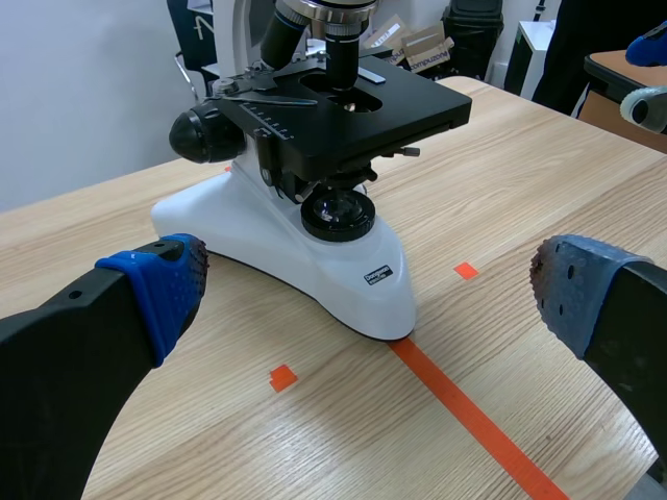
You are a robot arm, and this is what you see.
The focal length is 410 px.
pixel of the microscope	273,232
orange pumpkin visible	no
